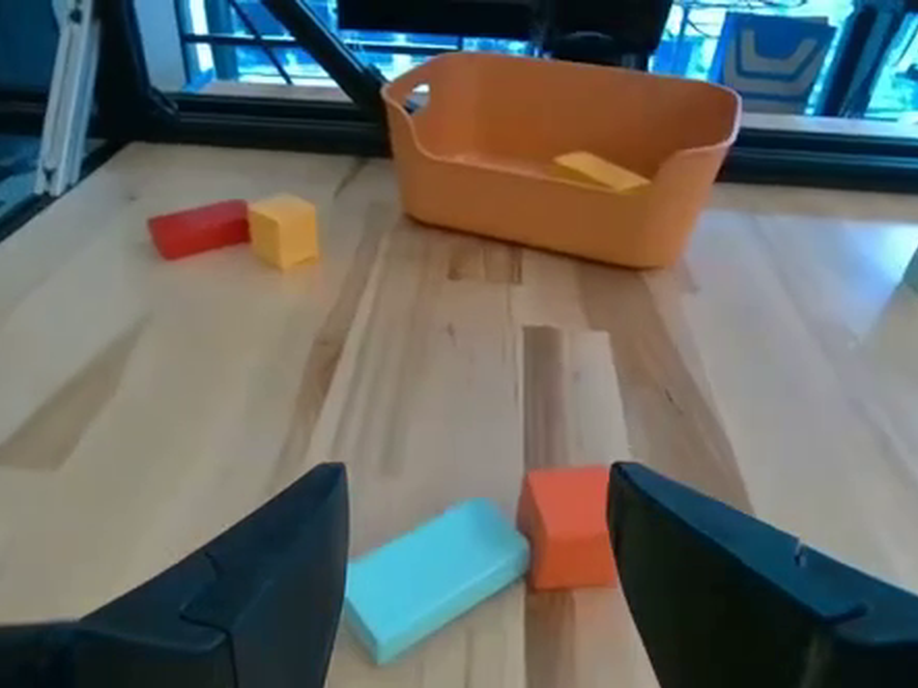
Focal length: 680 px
Please state the horizontal and vertical adjustment that aligns the gripper's axis with the orange bin at (x=562, y=127). In inches, please.
Approximately 3.5 inches right and 2.1 inches up.
Figure out the three-component gripper-frame offset to the teal bar at (x=427, y=577). In inches, please.
The teal bar at (x=427, y=577) is 0.4 inches left, 3.1 inches down and 3.2 inches forward.
How far in the gripper's pointing direction does the orange bin at (x=562, y=127) lie beyond the fingertips? In inches, please.
That'd be 16.7 inches.
